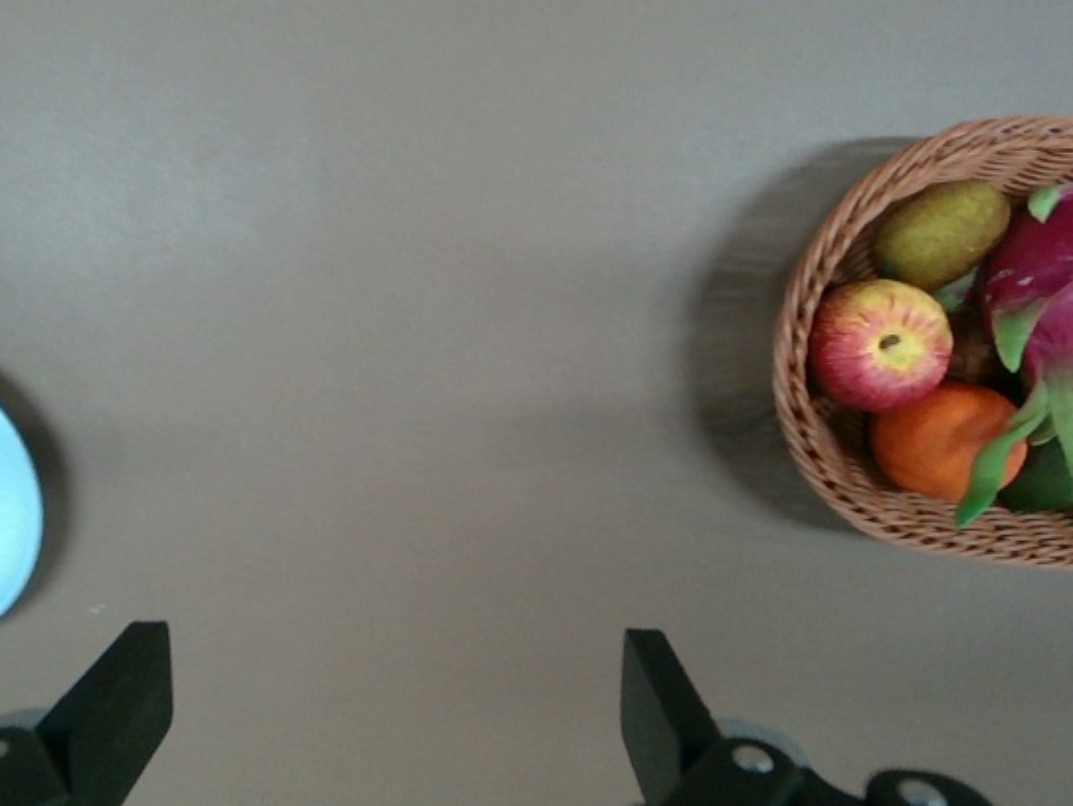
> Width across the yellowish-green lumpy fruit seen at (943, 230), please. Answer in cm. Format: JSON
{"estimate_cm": 4.8}
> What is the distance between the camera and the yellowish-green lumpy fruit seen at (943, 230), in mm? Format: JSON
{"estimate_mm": 401}
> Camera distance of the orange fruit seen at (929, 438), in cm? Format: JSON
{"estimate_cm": 41.6}
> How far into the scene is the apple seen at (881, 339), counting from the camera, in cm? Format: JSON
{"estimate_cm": 40.3}
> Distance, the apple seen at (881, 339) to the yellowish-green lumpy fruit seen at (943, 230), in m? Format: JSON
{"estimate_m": 0.066}
